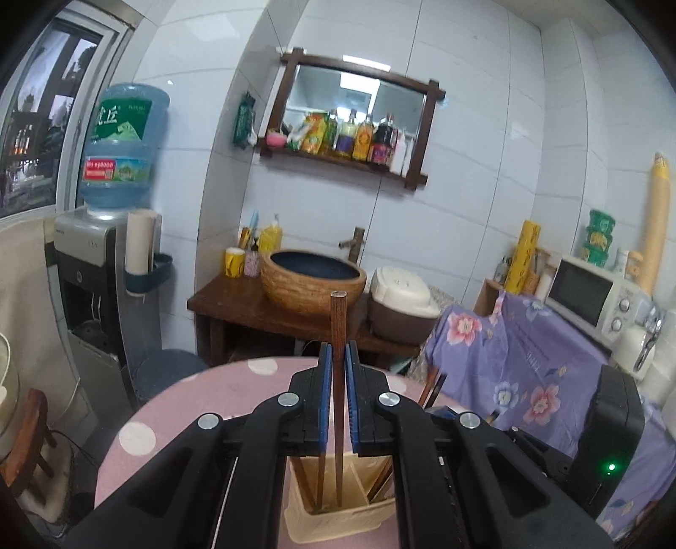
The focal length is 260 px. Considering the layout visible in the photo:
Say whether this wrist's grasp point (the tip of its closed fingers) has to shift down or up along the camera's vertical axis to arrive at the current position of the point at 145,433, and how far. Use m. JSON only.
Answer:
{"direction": "down", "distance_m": 0.213}

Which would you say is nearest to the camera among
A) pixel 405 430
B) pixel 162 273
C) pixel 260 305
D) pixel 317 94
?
pixel 405 430

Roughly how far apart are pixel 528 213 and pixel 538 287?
1.529ft

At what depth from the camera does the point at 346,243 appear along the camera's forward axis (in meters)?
1.036

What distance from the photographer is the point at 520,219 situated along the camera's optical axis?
1.136 meters

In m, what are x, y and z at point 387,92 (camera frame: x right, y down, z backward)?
(0.227, -0.886, -0.947)

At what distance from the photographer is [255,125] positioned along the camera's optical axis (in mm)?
920

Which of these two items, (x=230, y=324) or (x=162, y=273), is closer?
(x=162, y=273)

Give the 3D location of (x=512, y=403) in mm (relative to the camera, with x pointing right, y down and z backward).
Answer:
(678, 470, -762)

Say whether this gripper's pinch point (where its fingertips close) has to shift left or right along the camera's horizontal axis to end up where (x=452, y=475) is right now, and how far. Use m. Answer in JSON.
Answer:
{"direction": "right", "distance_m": 0.034}

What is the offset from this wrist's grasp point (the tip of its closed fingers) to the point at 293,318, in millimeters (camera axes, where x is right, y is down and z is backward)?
(-144, 76, -686)

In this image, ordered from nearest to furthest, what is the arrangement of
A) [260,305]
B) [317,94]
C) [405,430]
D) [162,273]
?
[405,430]
[162,273]
[260,305]
[317,94]

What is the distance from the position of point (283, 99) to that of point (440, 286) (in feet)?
3.868

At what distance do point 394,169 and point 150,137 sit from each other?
0.917m

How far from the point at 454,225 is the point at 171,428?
1296mm

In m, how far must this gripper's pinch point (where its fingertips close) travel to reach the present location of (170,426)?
0.400

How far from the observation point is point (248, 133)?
759 millimetres

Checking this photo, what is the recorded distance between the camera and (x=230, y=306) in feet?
2.566

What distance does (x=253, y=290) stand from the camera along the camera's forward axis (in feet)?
3.077

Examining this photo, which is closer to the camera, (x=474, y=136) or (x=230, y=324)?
(x=230, y=324)

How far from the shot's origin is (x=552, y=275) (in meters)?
0.865

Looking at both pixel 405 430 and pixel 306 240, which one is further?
pixel 306 240

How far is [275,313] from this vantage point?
2.683 feet

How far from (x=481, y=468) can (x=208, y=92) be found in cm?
96.8

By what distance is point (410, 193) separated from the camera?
1101 millimetres

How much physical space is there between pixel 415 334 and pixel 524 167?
114.1 centimetres

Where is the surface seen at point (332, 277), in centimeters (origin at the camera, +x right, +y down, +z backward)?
(-2.4, -2.3, -104.2)
